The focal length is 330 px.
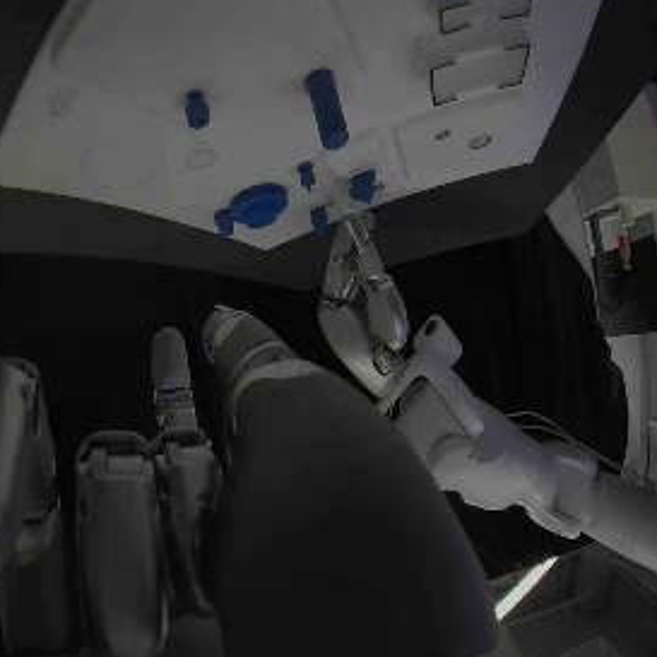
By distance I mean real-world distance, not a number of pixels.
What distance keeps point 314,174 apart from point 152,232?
0.19 m

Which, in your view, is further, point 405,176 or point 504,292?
point 504,292

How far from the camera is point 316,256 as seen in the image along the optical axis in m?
0.64

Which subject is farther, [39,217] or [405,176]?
[405,176]

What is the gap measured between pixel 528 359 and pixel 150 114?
4.507 feet

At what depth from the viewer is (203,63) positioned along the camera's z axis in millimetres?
143

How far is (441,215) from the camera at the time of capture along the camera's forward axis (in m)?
0.53

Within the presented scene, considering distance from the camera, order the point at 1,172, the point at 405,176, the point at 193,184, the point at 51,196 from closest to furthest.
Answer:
1. the point at 1,172
2. the point at 51,196
3. the point at 193,184
4. the point at 405,176

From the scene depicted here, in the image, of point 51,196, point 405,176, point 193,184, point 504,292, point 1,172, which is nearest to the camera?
point 1,172

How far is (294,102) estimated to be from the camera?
0.646 feet

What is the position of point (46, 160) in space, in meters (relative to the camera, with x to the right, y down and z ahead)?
(-0.180, -0.107, 0.157)

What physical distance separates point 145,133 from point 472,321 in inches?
46.77

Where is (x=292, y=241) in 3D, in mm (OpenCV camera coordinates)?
(-54, -111, 517)

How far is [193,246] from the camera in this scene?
418mm

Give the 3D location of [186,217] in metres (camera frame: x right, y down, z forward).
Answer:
(-0.145, -0.100, 0.319)

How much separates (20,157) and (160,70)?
0.11 metres

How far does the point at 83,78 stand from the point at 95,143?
7.1 cm

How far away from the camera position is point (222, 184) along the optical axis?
285 millimetres

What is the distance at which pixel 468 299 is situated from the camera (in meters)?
1.17

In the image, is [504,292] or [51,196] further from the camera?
[504,292]

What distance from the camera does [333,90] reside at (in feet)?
0.59

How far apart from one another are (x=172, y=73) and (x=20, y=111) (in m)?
0.09

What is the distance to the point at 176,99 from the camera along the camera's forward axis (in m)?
0.16
